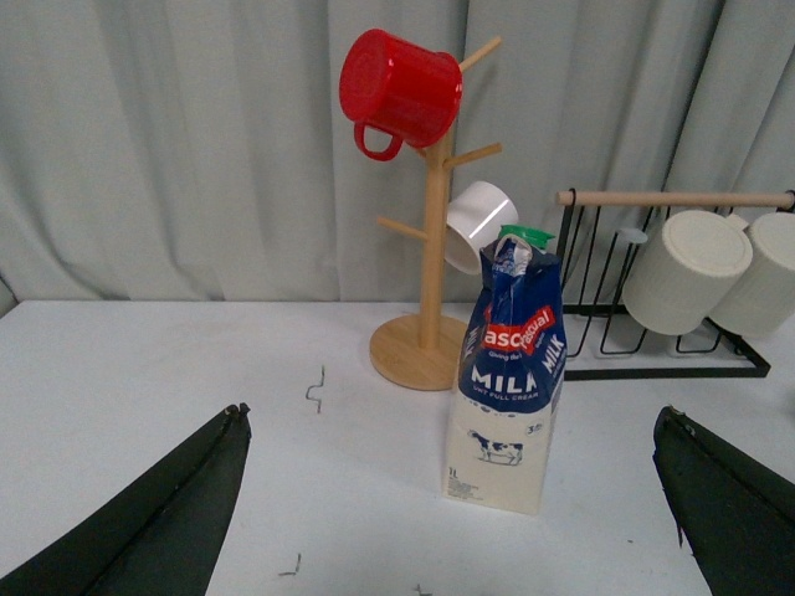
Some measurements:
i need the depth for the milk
The depth is 0.30 m.
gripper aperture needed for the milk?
Roughly 0.07 m.
